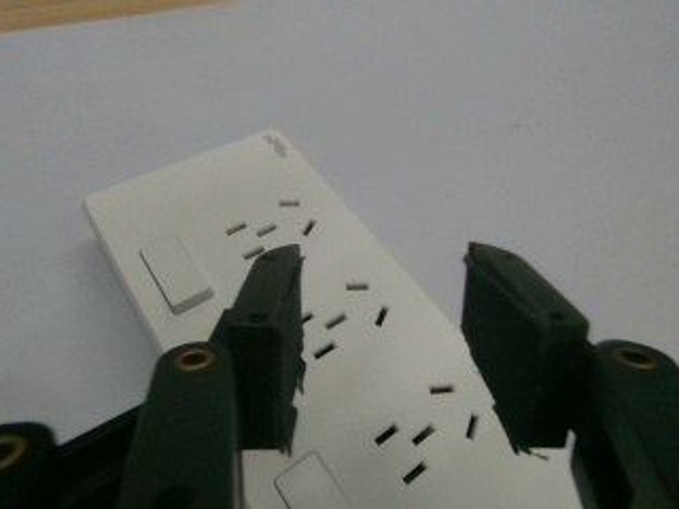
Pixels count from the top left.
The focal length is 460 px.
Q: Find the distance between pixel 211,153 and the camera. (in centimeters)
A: 19.0
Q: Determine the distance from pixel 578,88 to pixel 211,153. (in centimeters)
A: 24.6
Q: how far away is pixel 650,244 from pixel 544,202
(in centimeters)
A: 5.4
